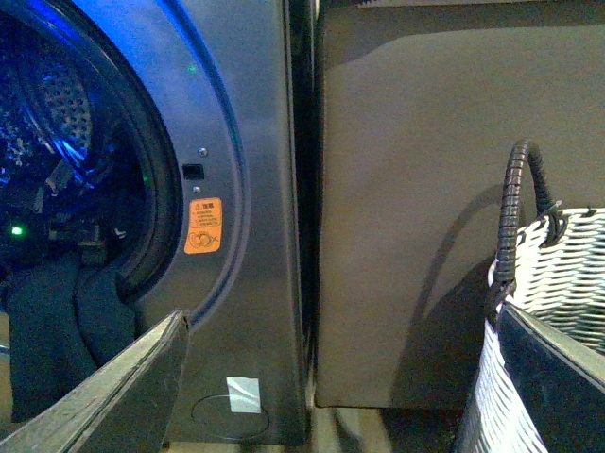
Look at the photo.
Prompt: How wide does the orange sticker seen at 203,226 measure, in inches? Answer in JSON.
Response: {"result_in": 1.2}

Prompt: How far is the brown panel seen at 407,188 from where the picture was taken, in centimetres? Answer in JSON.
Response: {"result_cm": 31.5}

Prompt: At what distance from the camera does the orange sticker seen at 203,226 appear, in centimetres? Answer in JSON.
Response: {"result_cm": 33.8}

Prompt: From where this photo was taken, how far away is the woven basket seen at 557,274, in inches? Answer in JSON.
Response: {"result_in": 12.7}

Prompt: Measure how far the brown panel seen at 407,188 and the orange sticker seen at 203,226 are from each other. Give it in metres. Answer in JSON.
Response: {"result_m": 0.181}

